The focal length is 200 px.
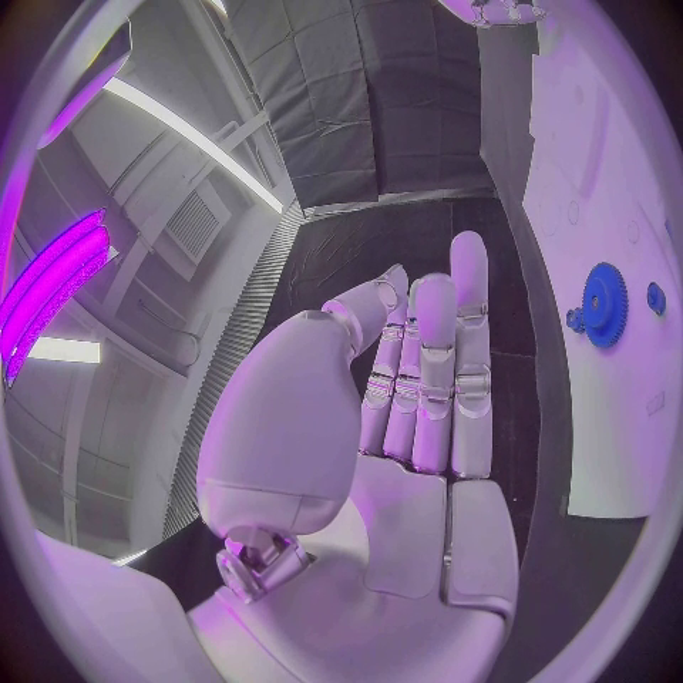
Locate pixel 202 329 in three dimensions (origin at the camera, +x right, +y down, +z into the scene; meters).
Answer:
(-1.164, -0.094, 1.339)

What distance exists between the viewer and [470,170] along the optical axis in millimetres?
746

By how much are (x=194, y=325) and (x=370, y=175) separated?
157.1 centimetres

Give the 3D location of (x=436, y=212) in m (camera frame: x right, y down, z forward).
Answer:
(0.491, -0.568, 0.898)

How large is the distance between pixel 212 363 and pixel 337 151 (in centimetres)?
133.9

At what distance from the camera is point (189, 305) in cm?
133.2

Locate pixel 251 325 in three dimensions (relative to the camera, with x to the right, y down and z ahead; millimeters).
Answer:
(-590, -93, 1135)

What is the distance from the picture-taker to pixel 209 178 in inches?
51.44

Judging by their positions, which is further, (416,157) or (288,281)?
(288,281)

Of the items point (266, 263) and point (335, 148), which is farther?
point (266, 263)

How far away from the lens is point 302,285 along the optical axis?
1.043 m

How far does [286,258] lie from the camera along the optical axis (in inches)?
47.92

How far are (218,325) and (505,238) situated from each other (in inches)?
76.92

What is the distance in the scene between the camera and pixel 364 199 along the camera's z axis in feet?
3.406

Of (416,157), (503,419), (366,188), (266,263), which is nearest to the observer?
(503,419)

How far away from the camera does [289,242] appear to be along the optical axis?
4.204ft

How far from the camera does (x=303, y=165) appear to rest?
0.925 m

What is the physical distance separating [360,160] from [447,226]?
532 mm

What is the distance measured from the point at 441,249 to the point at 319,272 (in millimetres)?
634

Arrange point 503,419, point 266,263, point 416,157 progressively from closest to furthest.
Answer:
1. point 503,419
2. point 416,157
3. point 266,263

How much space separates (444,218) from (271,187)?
1.755 metres

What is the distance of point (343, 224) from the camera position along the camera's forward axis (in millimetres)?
1123

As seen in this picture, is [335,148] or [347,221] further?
[347,221]
